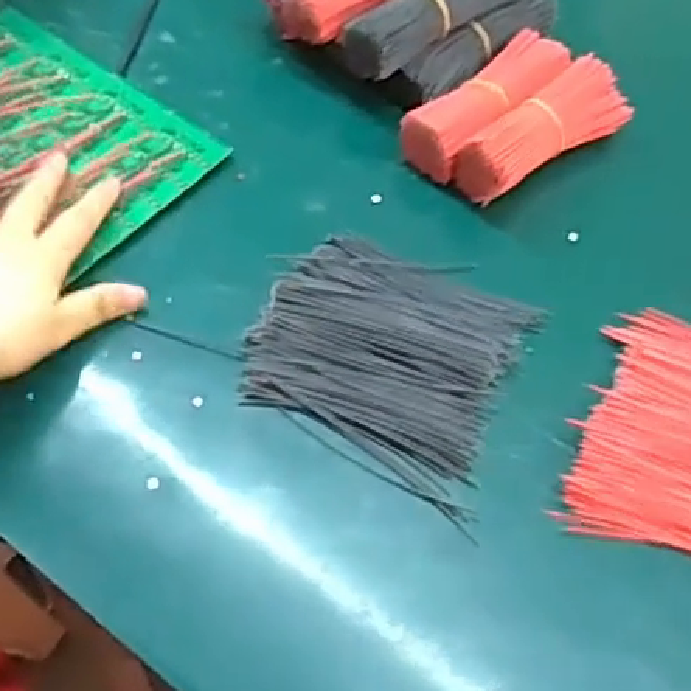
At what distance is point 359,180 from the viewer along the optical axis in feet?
1.766

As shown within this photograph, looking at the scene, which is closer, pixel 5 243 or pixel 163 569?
pixel 163 569

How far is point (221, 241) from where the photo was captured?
504mm

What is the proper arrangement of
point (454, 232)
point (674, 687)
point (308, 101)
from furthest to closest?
point (308, 101) → point (454, 232) → point (674, 687)

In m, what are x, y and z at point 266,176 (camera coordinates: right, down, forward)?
(-0.046, -0.098, 0.536)

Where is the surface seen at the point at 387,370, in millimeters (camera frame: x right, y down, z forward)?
(21, 12, 456)

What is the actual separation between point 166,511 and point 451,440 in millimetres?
139

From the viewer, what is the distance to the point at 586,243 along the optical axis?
1.716 feet

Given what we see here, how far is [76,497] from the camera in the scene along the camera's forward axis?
1.350 feet

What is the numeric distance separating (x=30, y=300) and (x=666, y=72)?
75.6 cm

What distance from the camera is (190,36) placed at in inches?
23.37

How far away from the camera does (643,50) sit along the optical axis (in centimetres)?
97.3

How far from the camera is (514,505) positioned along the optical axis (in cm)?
43.3

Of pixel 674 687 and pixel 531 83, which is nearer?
pixel 674 687

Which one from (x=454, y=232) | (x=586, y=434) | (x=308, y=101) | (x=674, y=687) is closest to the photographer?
(x=674, y=687)

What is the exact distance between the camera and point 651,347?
18.86 inches

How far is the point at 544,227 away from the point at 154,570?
0.287 meters

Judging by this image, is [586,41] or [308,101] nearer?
[308,101]

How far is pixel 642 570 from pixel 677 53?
68.3 cm

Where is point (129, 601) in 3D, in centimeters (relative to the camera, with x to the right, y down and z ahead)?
(-9.3, 11.0, 39.2)

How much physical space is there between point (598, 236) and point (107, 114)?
11.58 inches

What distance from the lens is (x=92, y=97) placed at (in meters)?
0.549

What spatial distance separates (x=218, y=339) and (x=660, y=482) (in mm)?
228
